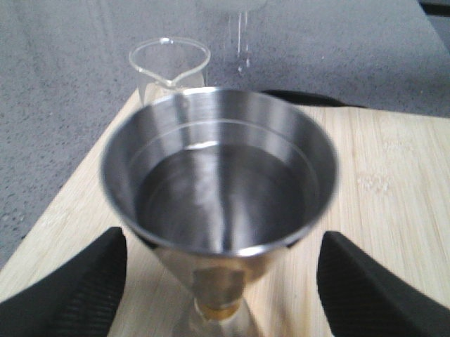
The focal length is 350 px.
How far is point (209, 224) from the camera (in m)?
0.111
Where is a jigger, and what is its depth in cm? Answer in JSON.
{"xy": [218, 175], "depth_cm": 11.5}
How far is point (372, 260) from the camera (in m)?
0.094
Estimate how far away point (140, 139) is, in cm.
10.0
